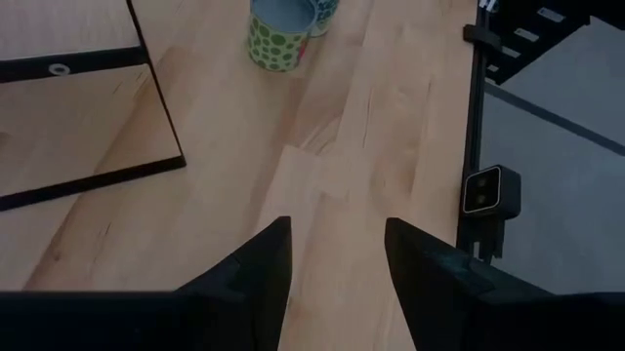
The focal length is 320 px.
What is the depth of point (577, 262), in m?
1.425
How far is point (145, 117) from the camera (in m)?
0.280
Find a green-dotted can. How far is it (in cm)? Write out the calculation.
Position in the image: (283, 19)
Edges: (249, 31), (309, 37)
Span in pixels = √((309 - 249)² + (37 - 31)²) = 60 px
Physical span ≈ 5.6 cm
Distance = focal length × physical span / span in pixels = 320 × 5.6 / 60 = 29.9 cm
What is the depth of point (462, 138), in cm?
36.9
